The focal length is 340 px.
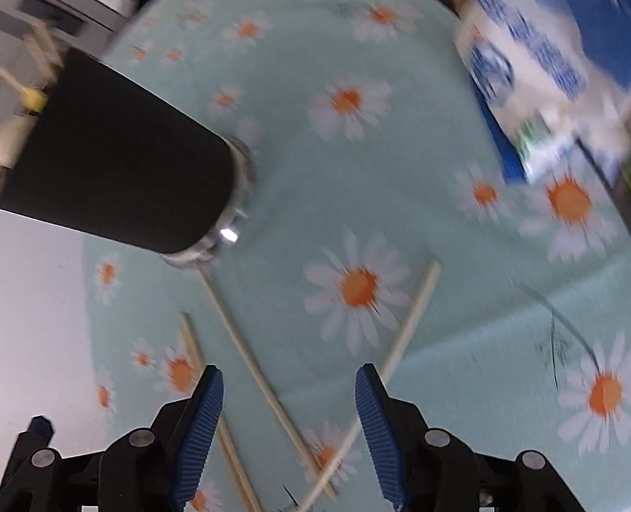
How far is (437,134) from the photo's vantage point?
0.646 feet

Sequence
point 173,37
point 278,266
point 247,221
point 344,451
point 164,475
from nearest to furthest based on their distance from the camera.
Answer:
point 164,475 < point 344,451 < point 278,266 < point 247,221 < point 173,37

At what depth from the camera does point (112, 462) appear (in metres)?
0.057

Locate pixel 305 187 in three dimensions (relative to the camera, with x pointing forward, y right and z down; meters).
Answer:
(0.231, -0.007, -0.047)

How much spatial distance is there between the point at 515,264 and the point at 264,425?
183mm

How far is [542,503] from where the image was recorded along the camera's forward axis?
0.046 meters

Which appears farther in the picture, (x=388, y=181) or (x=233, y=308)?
(x=233, y=308)

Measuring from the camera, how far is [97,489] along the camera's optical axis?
5.2cm

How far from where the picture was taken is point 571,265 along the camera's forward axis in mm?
146

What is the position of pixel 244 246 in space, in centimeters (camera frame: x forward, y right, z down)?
(24.3, -5.0, -0.7)

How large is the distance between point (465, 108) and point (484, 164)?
0.138ft

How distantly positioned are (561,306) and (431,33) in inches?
8.30

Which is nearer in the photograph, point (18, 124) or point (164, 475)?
point (164, 475)

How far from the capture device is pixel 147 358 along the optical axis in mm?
266

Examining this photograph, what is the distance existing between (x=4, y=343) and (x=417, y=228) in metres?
1.501

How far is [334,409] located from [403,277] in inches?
3.40

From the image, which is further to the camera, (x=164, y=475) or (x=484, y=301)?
(x=484, y=301)

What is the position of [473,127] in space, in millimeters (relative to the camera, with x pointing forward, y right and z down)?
(187, 99, -82)

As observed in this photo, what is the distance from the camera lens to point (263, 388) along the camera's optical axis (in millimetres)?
208

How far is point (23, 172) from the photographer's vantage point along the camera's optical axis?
12.1cm

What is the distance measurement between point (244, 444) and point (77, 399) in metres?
1.399

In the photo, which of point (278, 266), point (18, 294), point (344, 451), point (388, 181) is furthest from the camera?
point (18, 294)

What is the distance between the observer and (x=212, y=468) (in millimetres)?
212
